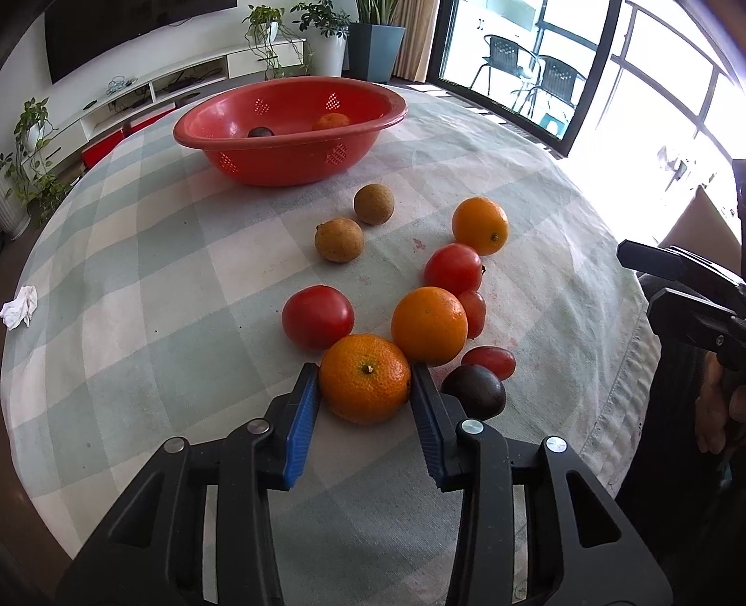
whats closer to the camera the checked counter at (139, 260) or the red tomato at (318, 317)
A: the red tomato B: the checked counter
A

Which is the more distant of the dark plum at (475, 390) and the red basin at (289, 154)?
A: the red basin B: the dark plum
A

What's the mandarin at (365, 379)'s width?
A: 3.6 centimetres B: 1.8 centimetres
A

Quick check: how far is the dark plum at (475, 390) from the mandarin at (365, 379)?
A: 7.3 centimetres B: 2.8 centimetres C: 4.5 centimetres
C

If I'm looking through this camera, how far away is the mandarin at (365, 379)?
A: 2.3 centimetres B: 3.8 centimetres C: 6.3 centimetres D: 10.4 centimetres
D

